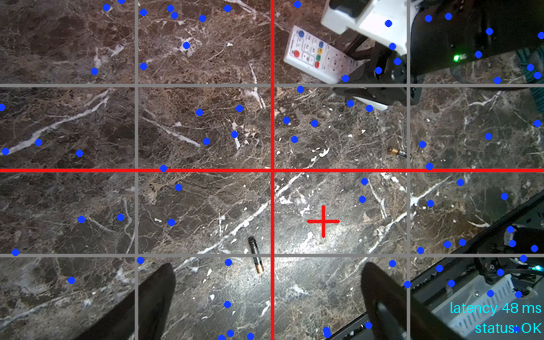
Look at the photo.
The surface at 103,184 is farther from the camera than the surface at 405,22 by 5.3 cm.
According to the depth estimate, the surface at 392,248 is 32.8 cm from the camera.
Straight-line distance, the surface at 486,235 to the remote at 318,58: 45.9 cm.
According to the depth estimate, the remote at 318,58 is 26.8 cm from the camera.
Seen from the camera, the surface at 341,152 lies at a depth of 32.4 cm.
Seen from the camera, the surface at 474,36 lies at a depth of 16.1 cm.
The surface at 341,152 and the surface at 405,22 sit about 17.5 cm from each other.
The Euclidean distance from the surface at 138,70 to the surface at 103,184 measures 15.3 cm.
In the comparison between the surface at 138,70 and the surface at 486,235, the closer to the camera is the surface at 138,70.
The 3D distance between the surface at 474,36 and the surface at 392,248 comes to 29.2 cm.
